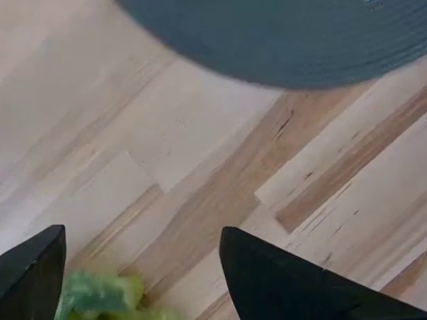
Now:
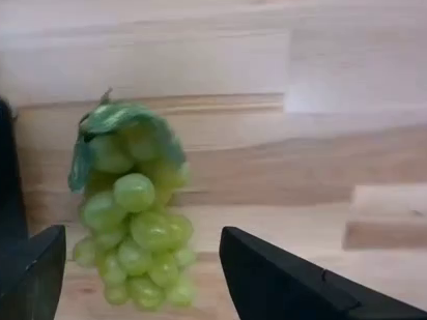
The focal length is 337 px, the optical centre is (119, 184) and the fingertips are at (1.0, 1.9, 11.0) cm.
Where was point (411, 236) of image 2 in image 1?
[319, 190]
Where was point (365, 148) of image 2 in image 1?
[236, 169]
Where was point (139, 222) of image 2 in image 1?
out of view
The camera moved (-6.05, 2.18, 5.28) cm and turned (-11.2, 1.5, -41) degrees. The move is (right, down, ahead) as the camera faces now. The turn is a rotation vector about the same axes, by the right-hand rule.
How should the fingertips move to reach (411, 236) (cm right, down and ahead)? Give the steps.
Same point in image 1: (319, 190)
Lens distortion: small
With the camera's turn undone = (319, 190) rotated by (11.2, -1.5, 41) degrees = (275, 253)
Parallax in x = 275 − 411 = -136 px
Pixels from centre = 275 − 119 = 156 px
Depth = (focal length × move right − pixels from centre × move ahead) / parallax = (337 × (-6.05) − 156 × 5.28) / (-136) = (-2038.85 − 823.68) / (-136) = -2862.53 / (-136) = 21.0 cm
Right of the camera ≈ 18.5 cm
Down from the camera ≈ 3.3 cm
Offset = (right, down, depth) − fingertips = (18.5, 3.3, 21.0) − (1.0, 1.9, 11.0) = (17.5, 1.4, 10.0) cm
Between the fingers? no
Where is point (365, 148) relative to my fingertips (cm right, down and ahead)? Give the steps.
Same point in image 1: (236, 169)
Lens distortion: small
With the camera's turn undone = (236, 169) rotated by (11.2, -1.5, 41) degrees = (231, 186)
Parallax in x = 231 − 365 = -134 px
Pixels from centre = 231 − 119 = 112 px
Depth = (focal length × move right − pixels from centre × move ahead) / parallax = (337 × (-6.05) − 112 × 5.28) / (-134) = (-2038.85 − 591.36) / (-134) = -2630.21 / (-134) = 19.6 cm
Right of the camera ≈ 14.5 cm
Down from the camera ≈ -2.1 cm
Offset = (right, down, depth) − fingertips = (14.5, -2.1, 19.6) − (1.0, 1.9, 11.0) = (13.5, -4.0, 8.6) cm
Between the fingers? no
